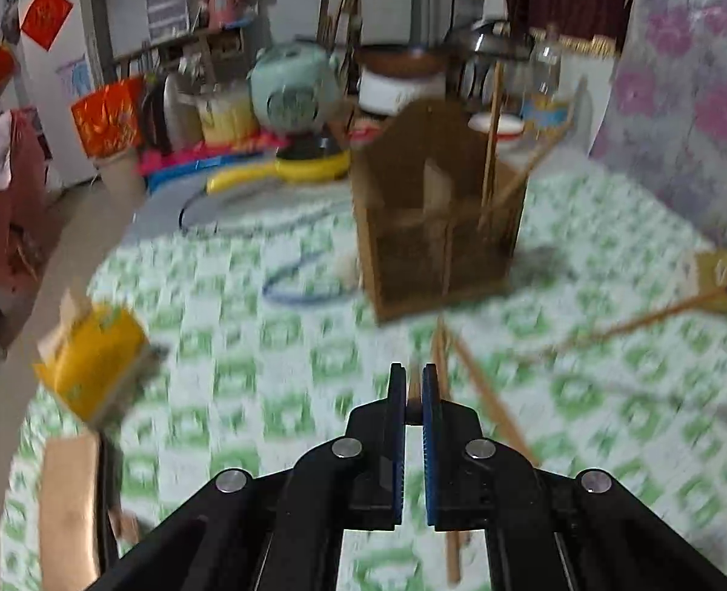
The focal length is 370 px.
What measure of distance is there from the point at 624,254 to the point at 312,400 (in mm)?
420

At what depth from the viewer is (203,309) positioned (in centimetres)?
38.9

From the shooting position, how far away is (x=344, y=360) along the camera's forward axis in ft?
1.07

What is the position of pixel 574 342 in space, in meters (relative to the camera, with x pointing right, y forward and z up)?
(0.197, 0.309, -0.047)

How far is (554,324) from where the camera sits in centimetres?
33.0

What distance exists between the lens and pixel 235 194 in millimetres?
629

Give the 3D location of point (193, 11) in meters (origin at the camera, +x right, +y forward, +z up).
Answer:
(-0.978, 1.409, 1.474)

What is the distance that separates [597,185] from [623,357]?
409 mm

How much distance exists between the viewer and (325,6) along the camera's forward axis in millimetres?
1755

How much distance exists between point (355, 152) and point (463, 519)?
0.29 meters

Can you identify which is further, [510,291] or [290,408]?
[510,291]

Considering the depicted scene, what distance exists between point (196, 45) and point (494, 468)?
215.2 cm

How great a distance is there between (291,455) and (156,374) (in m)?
0.17

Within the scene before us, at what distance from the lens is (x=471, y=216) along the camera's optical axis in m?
0.30

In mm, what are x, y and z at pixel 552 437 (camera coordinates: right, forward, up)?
(142, 246, -112)

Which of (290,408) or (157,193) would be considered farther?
(157,193)

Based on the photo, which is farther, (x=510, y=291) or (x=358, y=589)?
(x=510, y=291)

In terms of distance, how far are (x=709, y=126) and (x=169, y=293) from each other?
88.9 cm

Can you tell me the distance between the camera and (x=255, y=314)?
37.7 cm

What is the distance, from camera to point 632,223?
1.490 feet

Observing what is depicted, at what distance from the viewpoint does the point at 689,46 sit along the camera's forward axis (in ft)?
1.14

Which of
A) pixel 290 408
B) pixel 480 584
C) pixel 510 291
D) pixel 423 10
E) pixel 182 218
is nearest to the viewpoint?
pixel 480 584

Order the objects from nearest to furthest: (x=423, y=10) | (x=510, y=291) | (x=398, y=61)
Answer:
(x=510, y=291) < (x=398, y=61) < (x=423, y=10)
